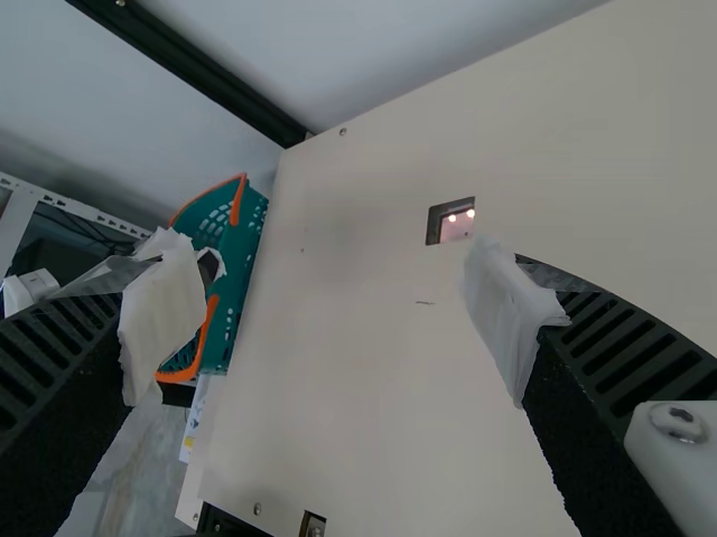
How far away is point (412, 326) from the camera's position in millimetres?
488

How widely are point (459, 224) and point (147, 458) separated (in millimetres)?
2321

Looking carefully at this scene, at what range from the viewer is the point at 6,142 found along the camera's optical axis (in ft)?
3.462

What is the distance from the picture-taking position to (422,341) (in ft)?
1.549

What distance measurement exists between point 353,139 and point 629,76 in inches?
14.65

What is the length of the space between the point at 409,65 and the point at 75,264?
1074 mm

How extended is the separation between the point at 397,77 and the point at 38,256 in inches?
41.74

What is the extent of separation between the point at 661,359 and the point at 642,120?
401mm

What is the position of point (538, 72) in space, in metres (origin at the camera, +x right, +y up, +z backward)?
(0.196, 0.214, -0.477)

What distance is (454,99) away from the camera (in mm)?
552

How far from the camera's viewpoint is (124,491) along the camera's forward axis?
7.437 feet

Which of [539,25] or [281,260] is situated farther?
[281,260]

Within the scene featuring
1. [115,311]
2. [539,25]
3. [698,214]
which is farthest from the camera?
[539,25]

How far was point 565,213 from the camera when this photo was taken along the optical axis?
41.0 cm

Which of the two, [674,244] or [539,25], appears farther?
[539,25]

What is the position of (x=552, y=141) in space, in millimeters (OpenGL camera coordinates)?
(195, 127, -440)

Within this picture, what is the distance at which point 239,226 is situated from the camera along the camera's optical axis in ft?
2.459

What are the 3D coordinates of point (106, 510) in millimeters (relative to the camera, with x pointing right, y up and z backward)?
(-1361, -1312, -2347)

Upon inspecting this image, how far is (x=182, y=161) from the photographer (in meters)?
1.004

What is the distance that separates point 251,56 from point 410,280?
1.434ft

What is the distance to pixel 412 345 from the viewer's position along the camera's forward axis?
0.480 m

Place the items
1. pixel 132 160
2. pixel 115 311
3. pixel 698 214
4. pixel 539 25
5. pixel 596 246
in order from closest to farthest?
pixel 115 311
pixel 698 214
pixel 596 246
pixel 539 25
pixel 132 160

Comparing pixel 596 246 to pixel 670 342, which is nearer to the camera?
pixel 670 342
